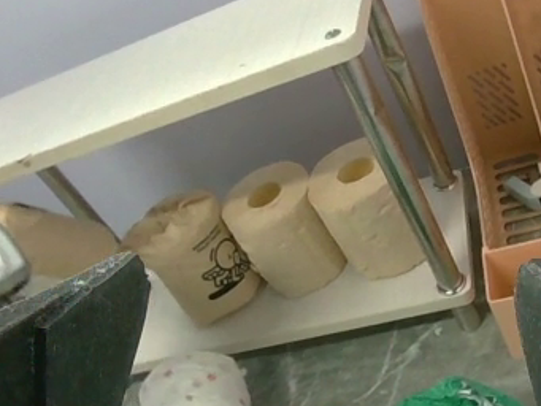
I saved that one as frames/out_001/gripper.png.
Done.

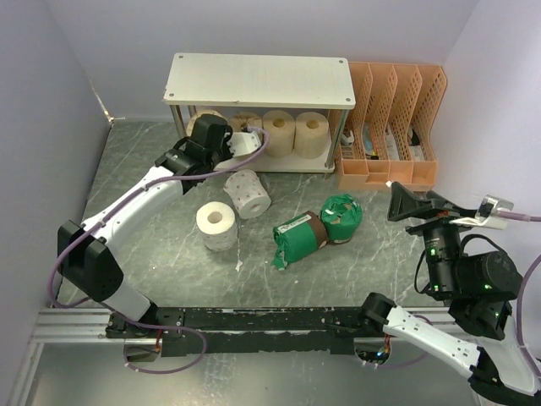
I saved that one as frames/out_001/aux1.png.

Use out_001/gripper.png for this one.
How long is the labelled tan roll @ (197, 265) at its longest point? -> The overall length of the labelled tan roll @ (197, 265) works out to 15.0 cm.
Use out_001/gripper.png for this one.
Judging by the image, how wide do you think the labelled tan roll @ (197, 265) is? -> Measured across, the labelled tan roll @ (197, 265) comes to 8.9 cm.
